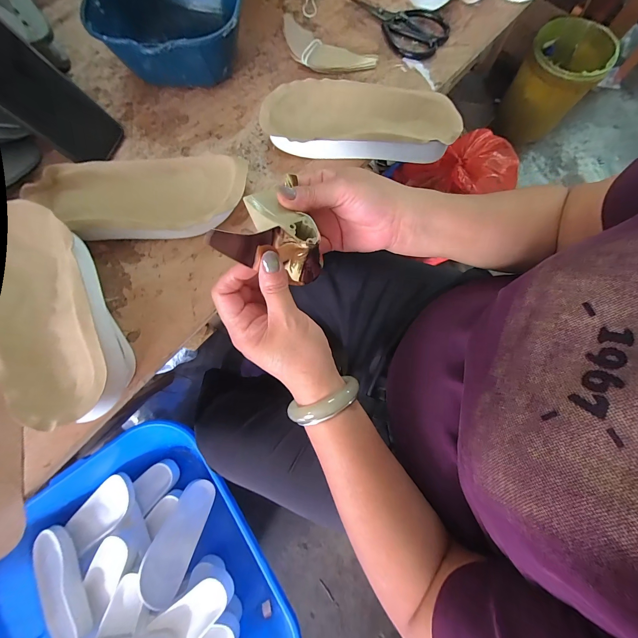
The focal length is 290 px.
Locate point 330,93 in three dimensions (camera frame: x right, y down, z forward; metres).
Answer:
(0.015, -0.293, 0.374)

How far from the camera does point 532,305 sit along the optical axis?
0.622 ft

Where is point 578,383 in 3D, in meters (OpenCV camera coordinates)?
(0.136, 0.034, 0.151)

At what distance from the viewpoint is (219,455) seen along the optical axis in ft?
1.557

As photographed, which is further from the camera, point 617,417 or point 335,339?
point 335,339

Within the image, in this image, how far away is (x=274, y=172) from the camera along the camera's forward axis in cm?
37.5

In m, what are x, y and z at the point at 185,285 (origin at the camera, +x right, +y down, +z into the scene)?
(-0.155, -0.040, 0.337)

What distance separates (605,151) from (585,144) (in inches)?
3.52

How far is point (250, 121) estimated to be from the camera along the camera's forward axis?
0.397m

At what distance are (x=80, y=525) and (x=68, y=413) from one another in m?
0.689

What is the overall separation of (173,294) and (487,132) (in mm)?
1169

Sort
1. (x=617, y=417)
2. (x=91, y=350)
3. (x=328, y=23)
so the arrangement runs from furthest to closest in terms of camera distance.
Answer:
(x=328, y=23), (x=91, y=350), (x=617, y=417)

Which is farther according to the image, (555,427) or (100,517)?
(100,517)

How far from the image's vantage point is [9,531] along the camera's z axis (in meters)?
0.272

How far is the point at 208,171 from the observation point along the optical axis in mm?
344

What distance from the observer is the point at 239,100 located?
16.06 inches

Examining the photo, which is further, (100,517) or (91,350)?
(100,517)

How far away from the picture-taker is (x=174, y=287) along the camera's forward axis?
33.4 cm

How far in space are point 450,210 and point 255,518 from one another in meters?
0.997

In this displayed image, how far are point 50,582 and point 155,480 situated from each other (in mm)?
261

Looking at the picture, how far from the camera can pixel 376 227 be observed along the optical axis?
10.49 inches

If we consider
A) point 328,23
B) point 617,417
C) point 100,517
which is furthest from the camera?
point 100,517

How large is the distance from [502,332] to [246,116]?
0.420 m
